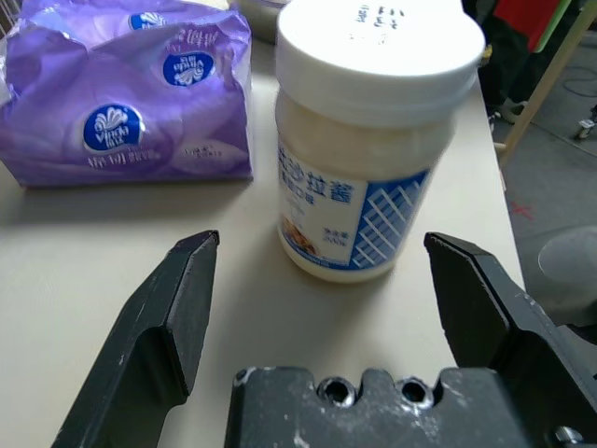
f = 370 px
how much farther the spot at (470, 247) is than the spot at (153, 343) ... 1.0 in
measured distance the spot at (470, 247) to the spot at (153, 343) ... 3.0 in
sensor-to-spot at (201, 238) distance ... 4.0 in
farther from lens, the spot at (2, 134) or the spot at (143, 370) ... the spot at (2, 134)
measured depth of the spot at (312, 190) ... 4.6 in
